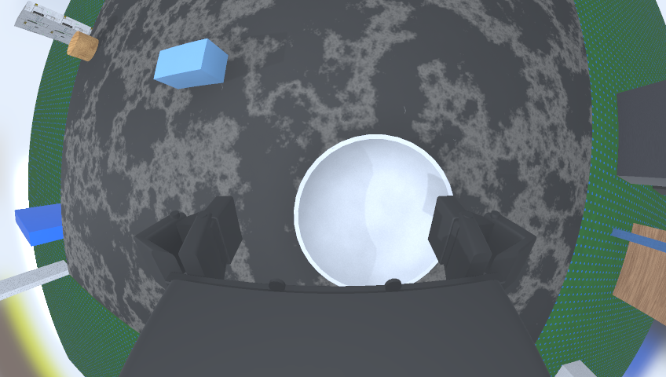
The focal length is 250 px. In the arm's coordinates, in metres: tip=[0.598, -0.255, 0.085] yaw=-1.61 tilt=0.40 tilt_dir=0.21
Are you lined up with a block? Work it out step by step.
Block: at (192, 64)
Going straight down, the gripper lands at: (344, 202)
Gap right in the image ≈ -0.117 m
Gap up in the image ≈ 0.109 m
Image right, in the arm's axes = (cos(yaw), sin(yaw)) = (cos(-1.61), sin(-1.61)) = (-0.039, -0.999)
Image up, in the arm's axes = (-sin(yaw), cos(yaw)) = (0.999, -0.039)
Move = gap right × image right + gap up × image up = -0.117 × (-0.039, -0.999) + 0.109 × (0.999, -0.039) = (0.113, 0.113) m
New position = tip + move = (0.598, -0.255) + (0.113, 0.113) = (0.711, -0.142) m
Distance to move = √(0.113² + 0.113²) = 0.160 m
Lined up (within 0.02 m)? 0.160 ≥ 0.02, so no
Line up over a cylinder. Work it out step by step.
Cylinder: at (91, 49)
Going straight down, the gripper lands at: (344, 202)
Gap right in the image ≈ -0.382 m
Gap up in the image ≈ 0.220 m
Image right, in the arm's axes = (cos(yaw), sin(yaw)) = (cos(-1.61), sin(-1.61)) = (-0.039, -0.999)
Image up, in the arm's axes = (-sin(yaw), cos(yaw)) = (0.999, -0.039)
Move = gap right × image right + gap up × image up = -0.382 × (-0.039, -0.999) + 0.220 × (0.999, -0.039) = (0.235, 0.373) m
New position = tip + move = (0.598, -0.255) + (0.235, 0.373) = (0.833, 0.118) m
Distance to move = √(0.235² + 0.373²) = 0.441 m
Lined up already (within 0.02 m)? 0.441 ≥ 0.02, so no
